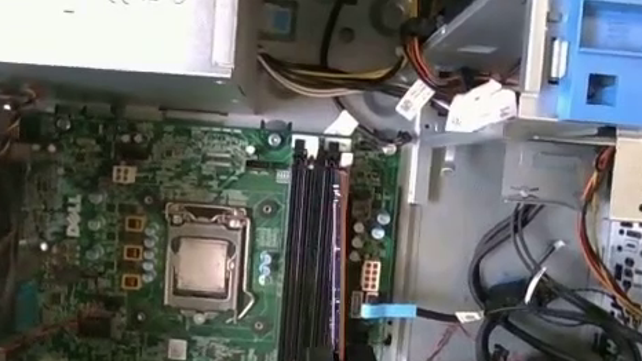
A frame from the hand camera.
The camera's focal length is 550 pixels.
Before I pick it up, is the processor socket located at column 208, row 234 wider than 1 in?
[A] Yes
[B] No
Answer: A
